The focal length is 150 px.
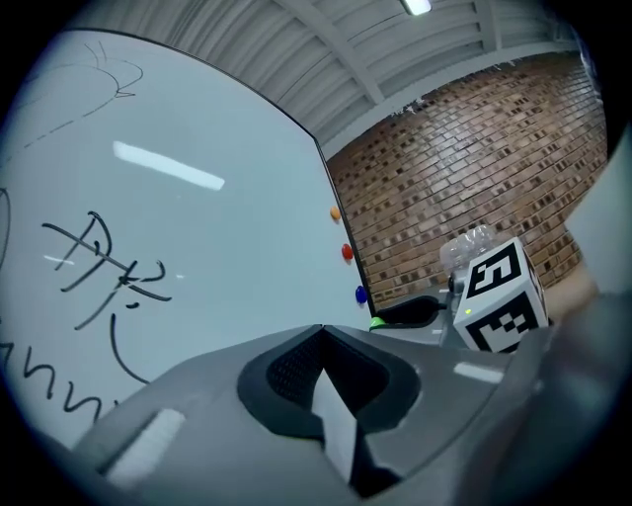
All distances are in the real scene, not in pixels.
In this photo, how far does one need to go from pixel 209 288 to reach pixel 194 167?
105 mm

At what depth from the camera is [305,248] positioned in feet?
0.576

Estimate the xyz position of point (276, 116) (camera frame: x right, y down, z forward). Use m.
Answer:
(-0.099, -0.326, 0.276)

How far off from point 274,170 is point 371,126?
1.376 metres

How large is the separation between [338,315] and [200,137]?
25.3 centimetres

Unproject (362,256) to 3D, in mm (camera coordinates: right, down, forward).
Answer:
(304, 28, 997)

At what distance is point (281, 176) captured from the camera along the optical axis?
0.194m

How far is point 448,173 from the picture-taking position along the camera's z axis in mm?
659

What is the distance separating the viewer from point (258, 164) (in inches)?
6.45

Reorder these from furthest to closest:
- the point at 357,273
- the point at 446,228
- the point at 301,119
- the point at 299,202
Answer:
1. the point at 301,119
2. the point at 446,228
3. the point at 357,273
4. the point at 299,202

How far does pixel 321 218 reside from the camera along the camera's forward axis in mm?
235

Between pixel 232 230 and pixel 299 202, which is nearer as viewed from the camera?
pixel 232 230

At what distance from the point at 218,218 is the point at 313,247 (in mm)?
114

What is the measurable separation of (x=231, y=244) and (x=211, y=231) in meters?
0.018

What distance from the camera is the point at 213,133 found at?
0.122 m

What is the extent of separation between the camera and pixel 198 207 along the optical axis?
93 millimetres

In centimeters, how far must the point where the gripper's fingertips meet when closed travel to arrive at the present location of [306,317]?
3.3

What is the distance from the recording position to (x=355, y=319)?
199mm

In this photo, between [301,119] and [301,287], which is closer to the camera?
[301,287]

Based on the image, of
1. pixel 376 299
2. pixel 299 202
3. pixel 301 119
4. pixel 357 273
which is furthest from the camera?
pixel 301 119

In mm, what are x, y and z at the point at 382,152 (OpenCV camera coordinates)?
(481, -749, 947)

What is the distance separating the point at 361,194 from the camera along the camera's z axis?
1041 mm

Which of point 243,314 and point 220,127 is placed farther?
point 220,127

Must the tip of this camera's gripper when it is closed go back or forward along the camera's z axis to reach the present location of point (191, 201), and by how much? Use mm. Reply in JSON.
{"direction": "back", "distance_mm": 21}

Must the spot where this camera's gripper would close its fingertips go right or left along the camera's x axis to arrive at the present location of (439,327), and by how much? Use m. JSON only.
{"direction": "right", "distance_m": 0.118}

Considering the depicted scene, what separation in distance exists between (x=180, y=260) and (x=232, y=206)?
6.5 centimetres

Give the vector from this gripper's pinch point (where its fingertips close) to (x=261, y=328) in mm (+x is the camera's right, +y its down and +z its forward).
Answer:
(-50, 2, -12)
